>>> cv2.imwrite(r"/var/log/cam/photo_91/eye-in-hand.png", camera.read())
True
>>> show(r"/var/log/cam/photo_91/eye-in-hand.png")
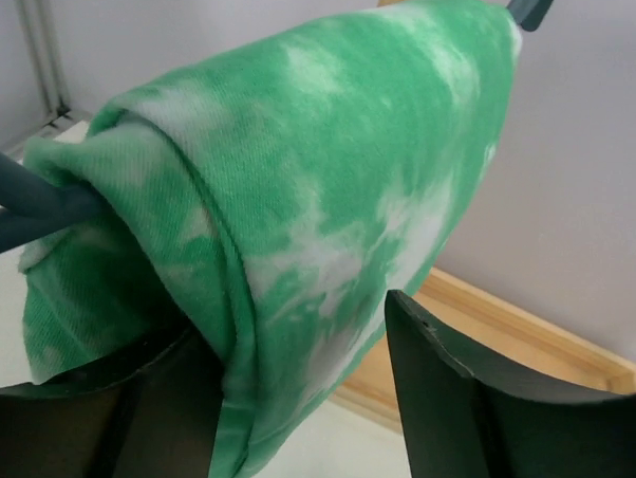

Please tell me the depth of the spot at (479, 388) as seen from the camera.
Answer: 6.6cm.
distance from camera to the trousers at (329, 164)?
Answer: 10.5cm.
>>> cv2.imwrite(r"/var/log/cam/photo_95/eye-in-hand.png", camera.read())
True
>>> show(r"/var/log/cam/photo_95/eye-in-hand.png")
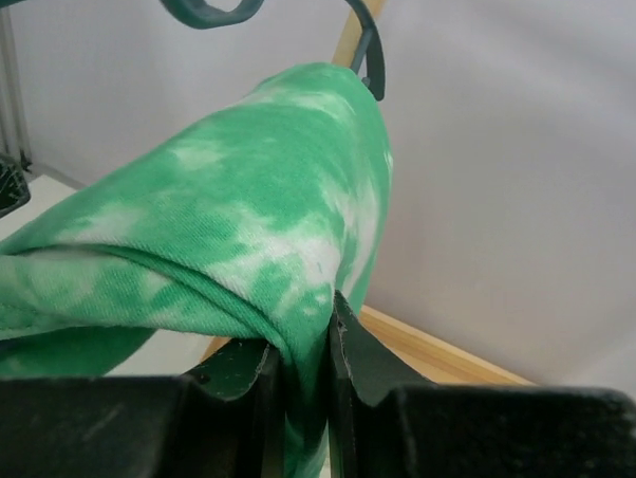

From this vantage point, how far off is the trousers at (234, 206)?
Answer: 10.8cm.
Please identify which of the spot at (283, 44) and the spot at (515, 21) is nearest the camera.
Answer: The spot at (515, 21).
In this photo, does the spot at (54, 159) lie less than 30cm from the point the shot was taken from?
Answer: Nope.
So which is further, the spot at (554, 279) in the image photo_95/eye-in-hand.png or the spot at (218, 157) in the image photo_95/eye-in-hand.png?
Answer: The spot at (554, 279) in the image photo_95/eye-in-hand.png.
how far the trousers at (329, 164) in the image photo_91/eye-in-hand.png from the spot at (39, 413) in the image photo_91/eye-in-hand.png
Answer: 7.9cm.
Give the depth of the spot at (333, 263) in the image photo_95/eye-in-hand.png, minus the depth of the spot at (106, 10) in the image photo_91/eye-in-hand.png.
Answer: -43.5cm.
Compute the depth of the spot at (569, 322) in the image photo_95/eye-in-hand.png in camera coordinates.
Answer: 60.4cm.
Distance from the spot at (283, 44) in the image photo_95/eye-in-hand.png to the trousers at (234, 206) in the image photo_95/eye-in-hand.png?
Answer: 43.8cm.
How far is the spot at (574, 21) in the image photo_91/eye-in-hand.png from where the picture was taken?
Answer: 38.7cm.
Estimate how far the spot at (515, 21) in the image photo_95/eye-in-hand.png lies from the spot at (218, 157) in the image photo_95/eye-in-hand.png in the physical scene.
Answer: 41.1cm.
